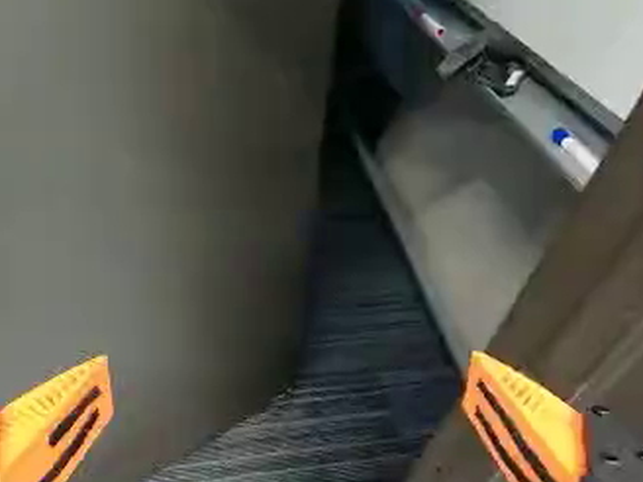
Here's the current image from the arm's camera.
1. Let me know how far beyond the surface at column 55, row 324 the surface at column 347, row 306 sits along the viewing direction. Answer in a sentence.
Along the optical axis, the surface at column 347, row 306 is offset behind the surface at column 55, row 324 by 76.7 centimeters.
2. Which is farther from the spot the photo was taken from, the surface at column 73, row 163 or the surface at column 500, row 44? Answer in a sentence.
Comparing the surface at column 500, row 44 and the surface at column 73, row 163, the more distant object is the surface at column 500, row 44.
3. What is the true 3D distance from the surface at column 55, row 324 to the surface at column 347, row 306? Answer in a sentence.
The actual distance between the surface at column 55, row 324 and the surface at column 347, row 306 is close to 86.9 centimeters.
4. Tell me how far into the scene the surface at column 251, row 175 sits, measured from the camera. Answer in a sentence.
Along the camera's viewing axis, the surface at column 251, row 175 is 60.4 centimeters out.
